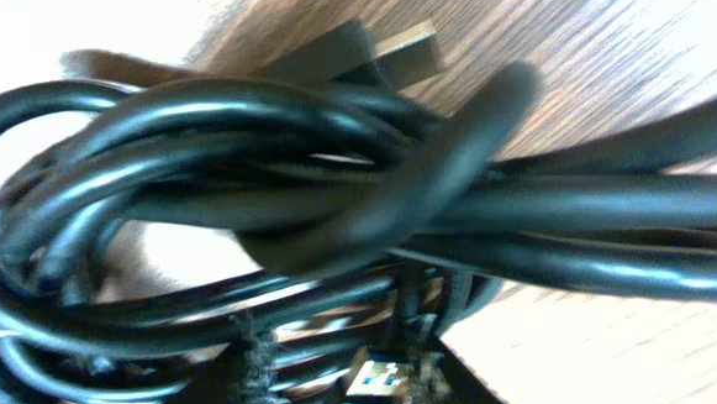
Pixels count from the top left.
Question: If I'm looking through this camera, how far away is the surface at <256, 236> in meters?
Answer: 0.065 meters.

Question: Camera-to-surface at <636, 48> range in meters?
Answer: 0.085 meters.

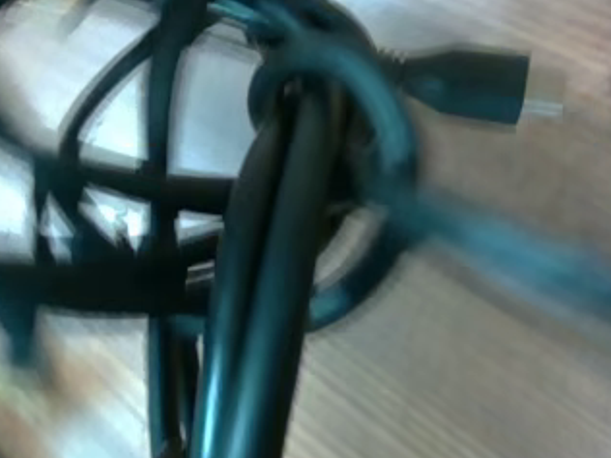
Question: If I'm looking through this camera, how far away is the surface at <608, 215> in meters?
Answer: 0.206 meters.

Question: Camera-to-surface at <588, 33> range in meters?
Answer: 0.199 meters.

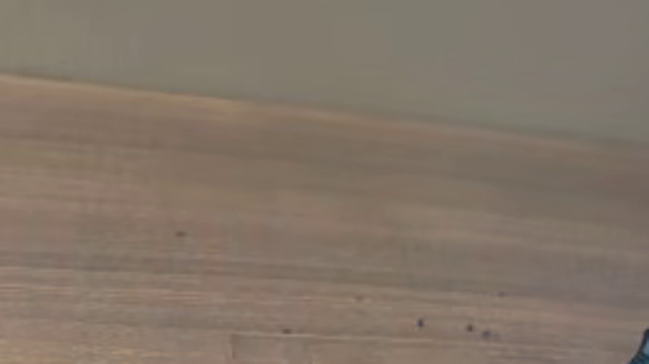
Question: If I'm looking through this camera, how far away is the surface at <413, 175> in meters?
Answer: 0.586 meters.

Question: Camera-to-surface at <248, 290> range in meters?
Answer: 0.420 meters.

